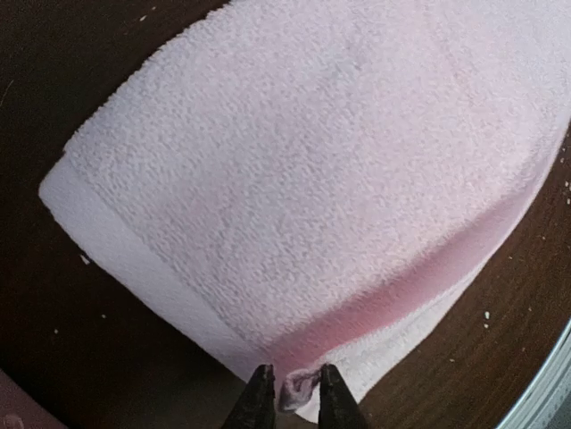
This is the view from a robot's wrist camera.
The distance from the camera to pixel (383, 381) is 12.4 cm.
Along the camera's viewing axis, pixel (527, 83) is 12.7 cm out.
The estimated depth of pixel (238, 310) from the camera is 10.3 cm.
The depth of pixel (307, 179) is 10.3 cm.
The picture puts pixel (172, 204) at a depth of 9.3 cm.
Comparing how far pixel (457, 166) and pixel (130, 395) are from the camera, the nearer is pixel (130, 395).
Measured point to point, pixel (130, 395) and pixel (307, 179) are 11.0 cm apart.
